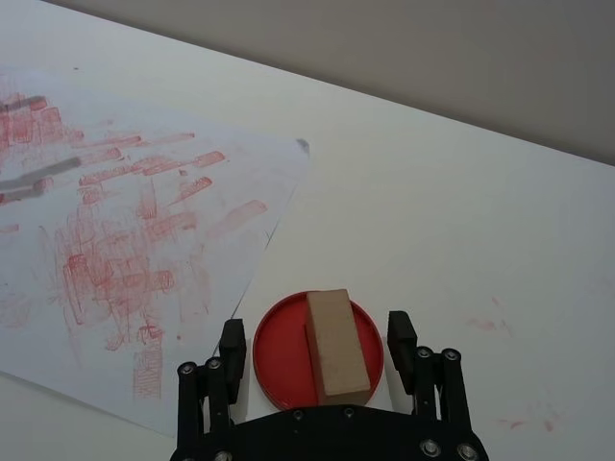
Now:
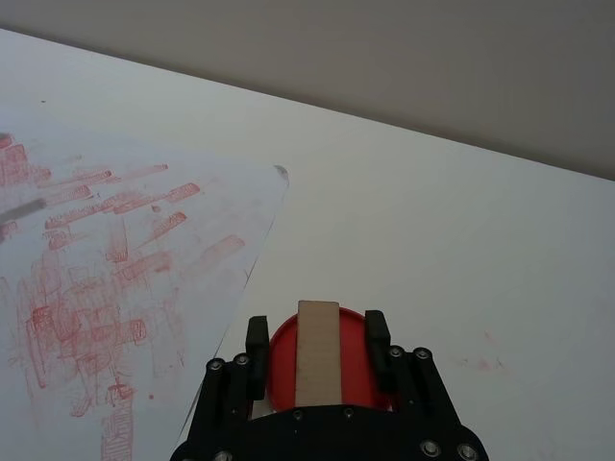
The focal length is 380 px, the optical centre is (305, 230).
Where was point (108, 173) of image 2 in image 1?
[138, 138]
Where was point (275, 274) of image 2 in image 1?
[294, 237]
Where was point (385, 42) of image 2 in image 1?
[409, 24]
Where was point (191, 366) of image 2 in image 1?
[215, 314]
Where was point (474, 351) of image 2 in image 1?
[480, 316]
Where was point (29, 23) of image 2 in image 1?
out of view
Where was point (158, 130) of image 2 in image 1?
[185, 100]
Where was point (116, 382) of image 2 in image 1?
[146, 324]
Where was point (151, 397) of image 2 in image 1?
[178, 338]
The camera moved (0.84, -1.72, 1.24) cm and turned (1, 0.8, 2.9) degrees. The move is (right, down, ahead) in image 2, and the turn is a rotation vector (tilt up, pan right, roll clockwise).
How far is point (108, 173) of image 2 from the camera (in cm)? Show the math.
Match in image 1: (138, 138)
Lens distortion: small
Without the rotation = (138, 138) rotated by (-1, -0.8, -2.9) degrees = (128, 153)
Parallax in x = 128 − 108 = 20 px
Pixels from centre = 128 − 305 = -177 px
Depth = (focal length × move right − pixels from centre × move ahead) / parallax = (380 × 0.84 − (-177) × 1.24) / 20 = (319.2 − (-219.48)) / 20 = 538.68 / 20 = 26.9 cm
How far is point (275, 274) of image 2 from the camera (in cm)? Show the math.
Match in image 1: (294, 237)
Lens distortion: small
Without the rotation = (294, 237) rotated by (-1, -0.8, -2.9) degrees = (289, 244)
Parallax in y = 244 − 274 = -30 px
Pixels from centre = 244 − 230 = 14 px
Depth = (focal length × move down − pixels from centre × move ahead) / parallax = (380 × (-1.72) − 14 × 1.24) / (-30) = (-653.6 − 17.36) / (-30) = -670.96 / (-30) = 22.4 cm
